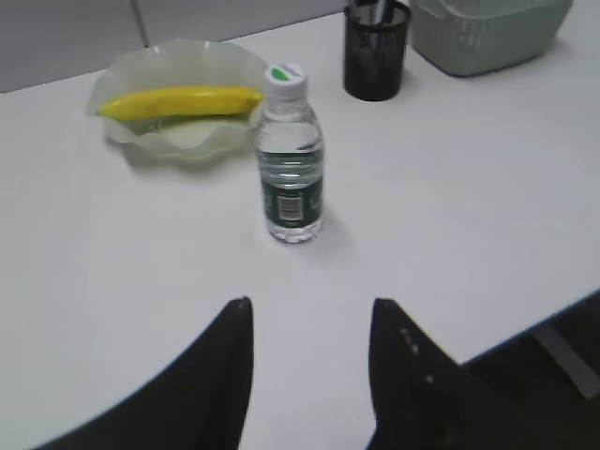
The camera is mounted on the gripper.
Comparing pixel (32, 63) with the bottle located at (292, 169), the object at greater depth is pixel (32, 63).
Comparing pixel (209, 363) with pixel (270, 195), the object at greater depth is pixel (270, 195).
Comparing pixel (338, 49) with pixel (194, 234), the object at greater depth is pixel (338, 49).
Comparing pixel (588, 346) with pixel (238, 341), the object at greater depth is pixel (588, 346).
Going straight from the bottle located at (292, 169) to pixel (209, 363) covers 296 mm.
